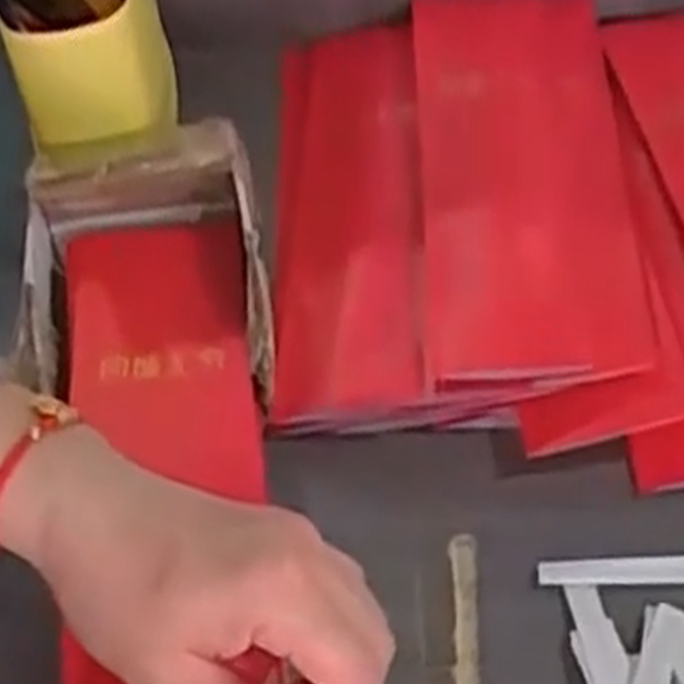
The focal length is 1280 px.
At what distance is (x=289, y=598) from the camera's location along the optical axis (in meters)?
0.383

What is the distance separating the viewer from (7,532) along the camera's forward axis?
408 millimetres

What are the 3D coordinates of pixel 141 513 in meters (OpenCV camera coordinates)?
(-0.062, 0.053, 0.397)

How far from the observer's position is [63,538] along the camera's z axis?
39.6 centimetres

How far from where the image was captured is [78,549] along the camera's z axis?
15.50 inches

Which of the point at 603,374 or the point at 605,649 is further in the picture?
the point at 603,374

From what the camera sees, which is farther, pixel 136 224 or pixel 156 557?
pixel 136 224

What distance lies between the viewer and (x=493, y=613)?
511 mm

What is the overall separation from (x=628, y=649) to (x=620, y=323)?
5.41 inches

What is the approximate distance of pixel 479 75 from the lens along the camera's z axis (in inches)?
28.18

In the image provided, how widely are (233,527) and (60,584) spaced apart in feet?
0.184

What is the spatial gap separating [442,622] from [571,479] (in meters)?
0.083

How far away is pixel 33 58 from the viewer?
1.967 ft

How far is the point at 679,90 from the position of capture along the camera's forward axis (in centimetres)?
71.8

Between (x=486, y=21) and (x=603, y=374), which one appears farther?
(x=486, y=21)

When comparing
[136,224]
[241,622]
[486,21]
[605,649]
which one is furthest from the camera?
[486,21]

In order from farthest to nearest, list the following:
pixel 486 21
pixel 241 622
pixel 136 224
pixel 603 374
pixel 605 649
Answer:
1. pixel 486 21
2. pixel 136 224
3. pixel 603 374
4. pixel 605 649
5. pixel 241 622

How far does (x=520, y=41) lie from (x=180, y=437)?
0.968 feet

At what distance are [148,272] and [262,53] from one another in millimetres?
241

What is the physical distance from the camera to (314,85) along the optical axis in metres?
0.769

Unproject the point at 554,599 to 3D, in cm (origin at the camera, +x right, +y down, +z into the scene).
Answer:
(8.5, 10.3, 50.3)

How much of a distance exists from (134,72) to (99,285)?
0.103 meters

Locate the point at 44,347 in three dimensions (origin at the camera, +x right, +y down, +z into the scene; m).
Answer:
(-0.132, 0.003, 0.578)
